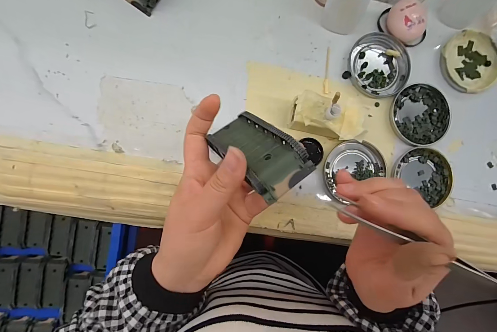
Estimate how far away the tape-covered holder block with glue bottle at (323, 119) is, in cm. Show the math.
Endpoints: (292, 113), (366, 130)
Physical span ≈ 8.8 cm
Span in pixels = √((366 − 292)² + (130 − 113)²) = 76 px
Focal length ≈ 240 px
Depth = focal length × physical span / span in pixels = 240 × 8.8 / 76 = 27.8 cm
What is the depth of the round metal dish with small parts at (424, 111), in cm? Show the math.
Endpoints: (419, 83), (419, 145)
Physical span ≈ 8.0 cm
Span in pixels = 145 − 83 = 62 px
Depth = focal length × physical span / span in pixels = 240 × 8.0 / 62 = 31.0 cm
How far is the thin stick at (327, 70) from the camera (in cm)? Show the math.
Endpoints: (327, 47), (326, 94)
Physical span ≈ 5.9 cm
Span in pixels = √((327 − 326)² + (94 − 47)²) = 47 px
Depth = focal length × physical span / span in pixels = 240 × 5.9 / 47 = 30.1 cm
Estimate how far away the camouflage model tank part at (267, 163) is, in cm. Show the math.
Endpoints: (231, 121), (296, 185)
Physical span ≈ 7.1 cm
Span in pixels = √((296 − 231)² + (185 − 121)²) = 91 px
Depth = focal length × physical span / span in pixels = 240 × 7.1 / 91 = 18.7 cm
